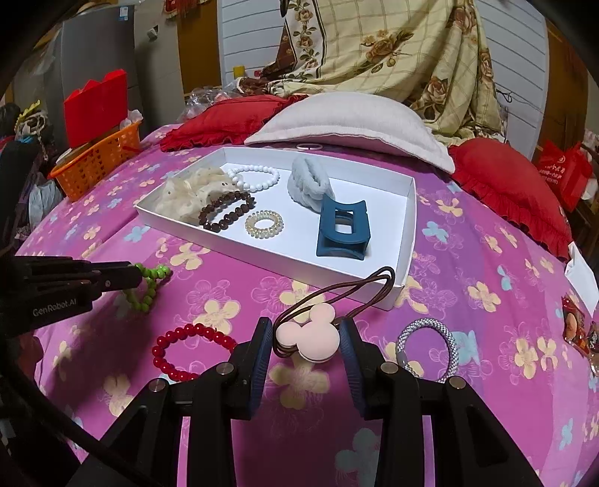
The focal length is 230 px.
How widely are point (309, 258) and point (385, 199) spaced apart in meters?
0.157

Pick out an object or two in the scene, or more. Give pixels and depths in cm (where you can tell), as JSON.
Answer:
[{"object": "orange basket", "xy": [95, 162]}, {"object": "grey pillow", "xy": [347, 124], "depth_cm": 37.3}, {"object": "red bead bracelet", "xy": [188, 350]}, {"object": "silver hair tie", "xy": [427, 346]}, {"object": "pink mouse-head hair tie", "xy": [307, 337]}]

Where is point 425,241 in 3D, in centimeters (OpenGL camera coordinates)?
(14.3, 2.9, -23.7)

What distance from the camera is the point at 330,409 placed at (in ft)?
0.426

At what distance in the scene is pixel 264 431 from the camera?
11.9cm

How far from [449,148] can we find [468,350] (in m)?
0.545

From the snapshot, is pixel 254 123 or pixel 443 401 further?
pixel 254 123

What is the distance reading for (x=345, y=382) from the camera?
14.3 cm

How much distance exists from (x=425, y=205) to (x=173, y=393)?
1.128 ft

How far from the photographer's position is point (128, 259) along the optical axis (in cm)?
22.6

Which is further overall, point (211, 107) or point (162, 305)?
point (211, 107)

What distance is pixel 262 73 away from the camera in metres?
0.800

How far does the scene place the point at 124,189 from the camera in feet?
1.222

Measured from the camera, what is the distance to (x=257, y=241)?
0.236m

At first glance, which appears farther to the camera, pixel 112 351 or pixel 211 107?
pixel 211 107

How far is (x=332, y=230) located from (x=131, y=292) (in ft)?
0.644

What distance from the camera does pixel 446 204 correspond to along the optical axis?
0.297 m

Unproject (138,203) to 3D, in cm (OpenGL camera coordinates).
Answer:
(-22.6, 8.7, -25.4)
